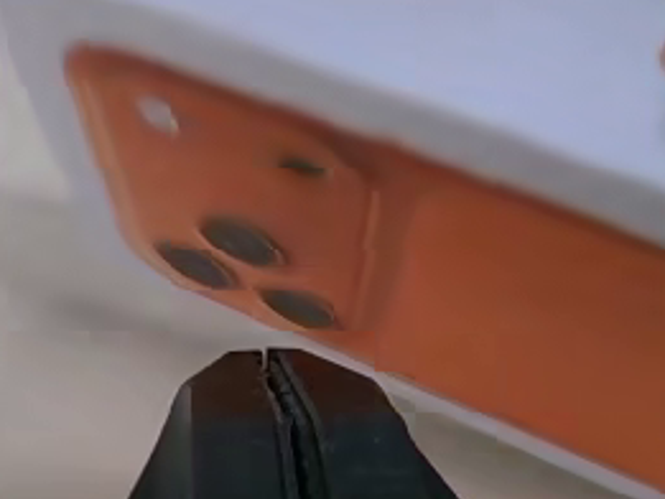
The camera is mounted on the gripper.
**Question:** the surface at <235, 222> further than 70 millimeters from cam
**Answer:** Yes

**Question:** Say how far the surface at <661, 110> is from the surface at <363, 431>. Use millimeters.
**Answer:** 57

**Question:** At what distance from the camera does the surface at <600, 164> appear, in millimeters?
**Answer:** 110

